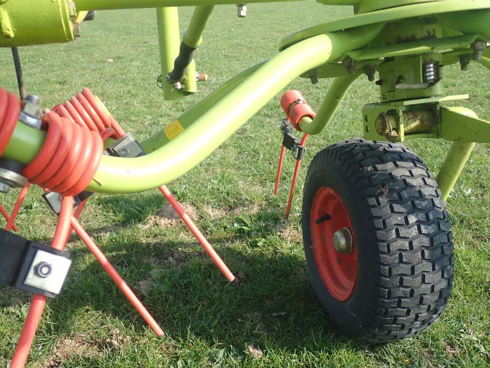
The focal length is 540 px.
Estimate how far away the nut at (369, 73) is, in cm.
103.0
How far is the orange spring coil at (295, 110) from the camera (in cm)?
147.0
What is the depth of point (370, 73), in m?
1.018
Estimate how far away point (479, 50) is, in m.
0.714
